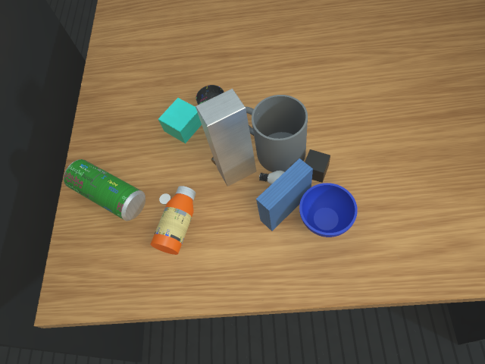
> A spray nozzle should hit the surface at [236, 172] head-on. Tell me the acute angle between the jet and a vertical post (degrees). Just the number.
90
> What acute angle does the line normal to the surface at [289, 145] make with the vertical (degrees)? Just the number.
90
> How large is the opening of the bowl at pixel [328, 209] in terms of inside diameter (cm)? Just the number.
7
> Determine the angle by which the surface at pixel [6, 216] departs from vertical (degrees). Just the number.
0
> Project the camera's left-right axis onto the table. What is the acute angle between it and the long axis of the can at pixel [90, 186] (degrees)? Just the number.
31
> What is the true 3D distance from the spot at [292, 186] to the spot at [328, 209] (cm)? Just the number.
10
